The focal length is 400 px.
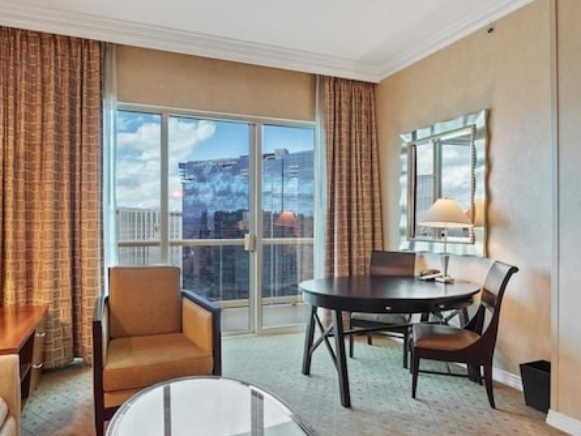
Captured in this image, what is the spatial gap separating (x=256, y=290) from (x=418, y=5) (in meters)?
3.01

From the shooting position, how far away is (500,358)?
3.34 metres

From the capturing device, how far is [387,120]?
15.1ft

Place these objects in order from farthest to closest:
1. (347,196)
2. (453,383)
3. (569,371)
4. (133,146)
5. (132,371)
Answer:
(347,196) → (133,146) → (453,383) → (569,371) → (132,371)

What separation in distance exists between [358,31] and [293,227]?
2.05 m

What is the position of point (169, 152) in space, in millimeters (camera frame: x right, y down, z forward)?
(-1222, -657, 3958)

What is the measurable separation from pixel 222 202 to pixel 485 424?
2932 millimetres

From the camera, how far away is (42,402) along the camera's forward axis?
2.60m

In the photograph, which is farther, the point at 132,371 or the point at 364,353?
the point at 364,353

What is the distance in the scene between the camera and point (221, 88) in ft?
13.6

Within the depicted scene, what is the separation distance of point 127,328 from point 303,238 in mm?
2426

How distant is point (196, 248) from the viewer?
412 centimetres

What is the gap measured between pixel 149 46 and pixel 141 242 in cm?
180

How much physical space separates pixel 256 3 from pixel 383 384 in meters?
3.10

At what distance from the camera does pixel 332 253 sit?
14.7 ft

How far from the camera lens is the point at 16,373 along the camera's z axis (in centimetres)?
170

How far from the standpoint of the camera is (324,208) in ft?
14.7

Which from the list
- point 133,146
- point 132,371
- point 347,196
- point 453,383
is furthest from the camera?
point 347,196

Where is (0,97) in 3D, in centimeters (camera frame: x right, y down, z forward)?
(-232, -97, 304)

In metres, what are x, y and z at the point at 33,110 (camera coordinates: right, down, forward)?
(-2.12, -0.89, 3.15)

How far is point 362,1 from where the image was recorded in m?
3.27

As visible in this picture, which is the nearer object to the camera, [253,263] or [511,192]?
[511,192]
